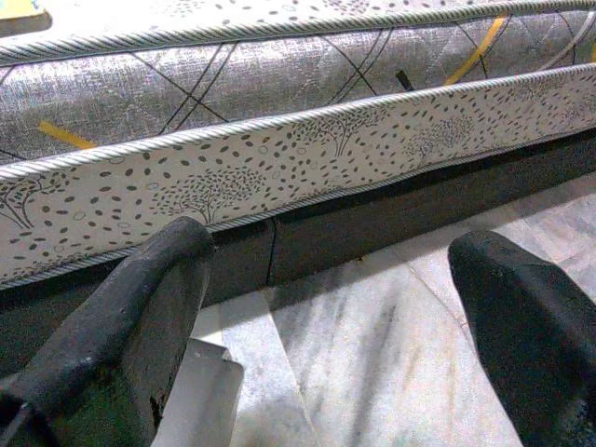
the surface at (418, 245) depth (from camera): 72.8 cm.
the surface at (173, 52) depth: 25.7 cm.
more distant of the surface at (132, 28) / the surface at (374, 102): The surface at (374, 102).
farther of the surface at (403, 31) and the surface at (256, 291): The surface at (256, 291).
the surface at (573, 50) depth: 43.4 cm.
